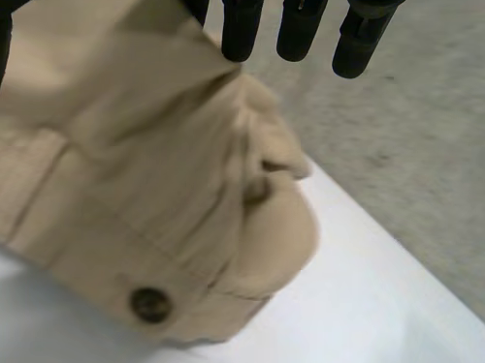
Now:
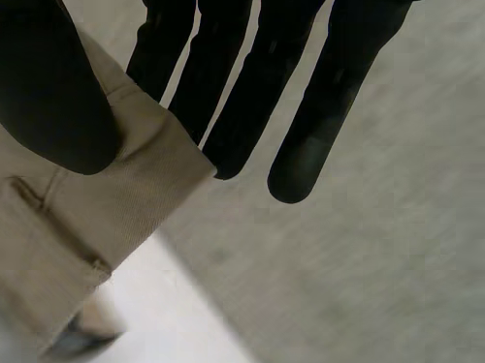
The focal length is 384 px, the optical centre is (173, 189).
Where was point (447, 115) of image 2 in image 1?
out of view
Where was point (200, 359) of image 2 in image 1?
[383, 267]
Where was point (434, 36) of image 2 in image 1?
out of view
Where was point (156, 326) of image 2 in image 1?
[331, 231]
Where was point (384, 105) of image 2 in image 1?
out of view
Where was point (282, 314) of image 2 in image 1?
[470, 219]
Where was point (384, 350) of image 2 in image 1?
out of view
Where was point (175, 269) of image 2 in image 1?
[326, 181]
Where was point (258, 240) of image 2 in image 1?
[431, 135]
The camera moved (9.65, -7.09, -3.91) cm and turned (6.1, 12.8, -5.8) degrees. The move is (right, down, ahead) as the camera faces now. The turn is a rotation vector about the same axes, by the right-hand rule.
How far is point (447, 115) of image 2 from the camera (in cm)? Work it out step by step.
In image 1: out of view, so can't triangulate
Depth by eye ≈ 54.3 cm
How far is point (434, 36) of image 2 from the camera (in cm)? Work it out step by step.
In image 1: out of view, so can't triangulate
Depth by eye ≈ 55.0 cm
